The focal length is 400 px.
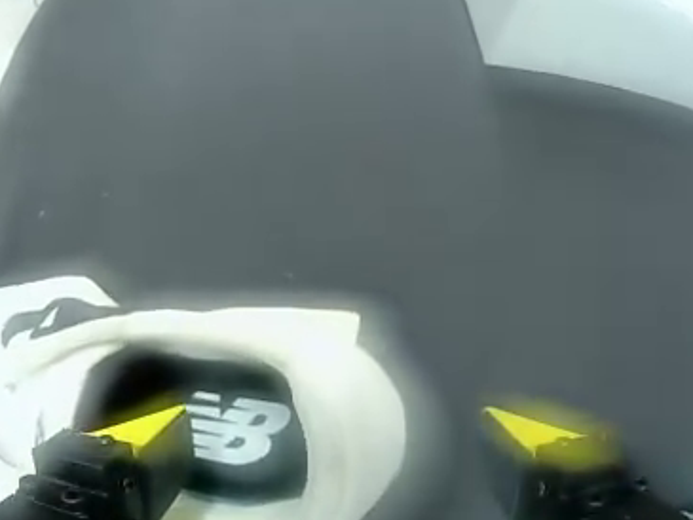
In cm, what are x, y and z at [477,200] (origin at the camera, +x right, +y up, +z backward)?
(7.2, 3.3, -21.1)

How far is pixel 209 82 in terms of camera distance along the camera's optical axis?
0.223 metres

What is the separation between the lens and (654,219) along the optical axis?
213 millimetres

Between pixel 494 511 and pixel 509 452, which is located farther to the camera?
pixel 494 511

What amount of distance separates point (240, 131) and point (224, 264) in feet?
0.253

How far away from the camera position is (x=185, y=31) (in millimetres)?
232

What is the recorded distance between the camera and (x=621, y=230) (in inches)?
8.28

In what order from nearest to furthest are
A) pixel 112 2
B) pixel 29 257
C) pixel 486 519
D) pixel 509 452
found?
pixel 509 452 → pixel 486 519 → pixel 29 257 → pixel 112 2

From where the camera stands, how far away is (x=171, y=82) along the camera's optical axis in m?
0.223

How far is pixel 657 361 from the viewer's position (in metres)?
0.195

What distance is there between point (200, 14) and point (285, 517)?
0.300 m

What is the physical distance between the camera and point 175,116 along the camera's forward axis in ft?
0.716

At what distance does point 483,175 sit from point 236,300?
0.493 feet

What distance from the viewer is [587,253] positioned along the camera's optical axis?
20.7 cm

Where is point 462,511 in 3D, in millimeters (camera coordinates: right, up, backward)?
(63, -135, -180)

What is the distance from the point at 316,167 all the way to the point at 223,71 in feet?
0.306

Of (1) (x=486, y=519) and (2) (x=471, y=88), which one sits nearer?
(1) (x=486, y=519)

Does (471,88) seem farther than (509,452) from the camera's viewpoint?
Yes

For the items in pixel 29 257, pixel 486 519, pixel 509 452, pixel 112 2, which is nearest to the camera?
pixel 509 452

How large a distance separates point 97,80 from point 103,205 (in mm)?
102

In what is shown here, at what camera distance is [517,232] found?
0.683ft

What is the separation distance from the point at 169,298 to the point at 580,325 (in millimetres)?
228

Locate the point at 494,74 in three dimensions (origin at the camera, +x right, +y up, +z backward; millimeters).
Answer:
(96, 120, -227)
